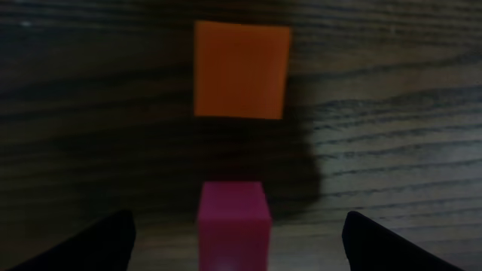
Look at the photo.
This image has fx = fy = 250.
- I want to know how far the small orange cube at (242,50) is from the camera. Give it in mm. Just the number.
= 65
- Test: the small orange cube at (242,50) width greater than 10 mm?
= yes
